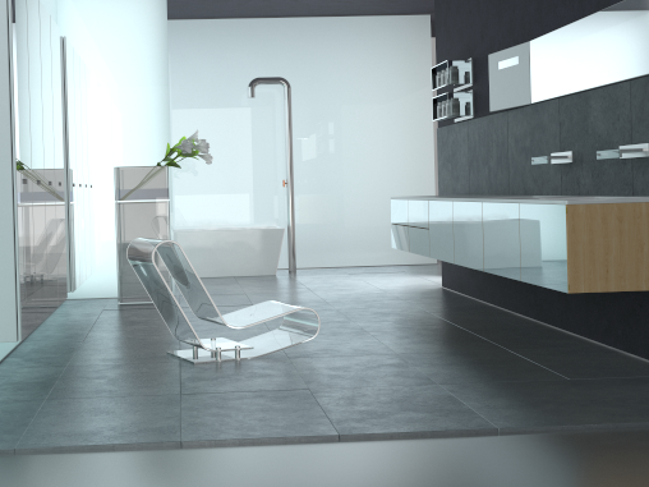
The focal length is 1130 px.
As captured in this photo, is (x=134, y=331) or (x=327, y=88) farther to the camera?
(x=327, y=88)

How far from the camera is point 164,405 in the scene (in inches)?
250

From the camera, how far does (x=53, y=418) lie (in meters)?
6.04

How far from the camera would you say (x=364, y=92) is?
17.1 m

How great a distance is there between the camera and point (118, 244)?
12.1 meters

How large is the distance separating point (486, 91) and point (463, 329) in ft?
9.30

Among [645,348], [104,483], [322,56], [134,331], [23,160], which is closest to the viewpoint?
[104,483]

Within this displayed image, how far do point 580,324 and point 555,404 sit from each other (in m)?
2.76

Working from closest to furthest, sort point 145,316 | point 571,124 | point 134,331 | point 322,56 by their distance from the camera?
point 571,124 → point 134,331 → point 145,316 → point 322,56

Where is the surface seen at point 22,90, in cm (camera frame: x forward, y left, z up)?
(675, 184, 93)

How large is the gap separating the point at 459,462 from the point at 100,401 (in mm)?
2372

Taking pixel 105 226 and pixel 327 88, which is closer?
pixel 105 226

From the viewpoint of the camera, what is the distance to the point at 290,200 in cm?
1623

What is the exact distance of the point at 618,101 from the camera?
311 inches

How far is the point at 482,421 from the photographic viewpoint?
582 centimetres

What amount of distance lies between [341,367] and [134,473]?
9.38ft

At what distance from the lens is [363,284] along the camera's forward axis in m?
14.1

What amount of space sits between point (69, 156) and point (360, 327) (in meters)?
2.91

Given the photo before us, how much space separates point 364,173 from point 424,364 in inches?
379

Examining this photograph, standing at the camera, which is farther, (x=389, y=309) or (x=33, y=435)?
(x=389, y=309)

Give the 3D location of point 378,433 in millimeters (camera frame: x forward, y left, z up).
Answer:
(5574, -259, -923)

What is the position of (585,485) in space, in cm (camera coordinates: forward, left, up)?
(466, -104, -96)

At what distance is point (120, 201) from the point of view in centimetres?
1211
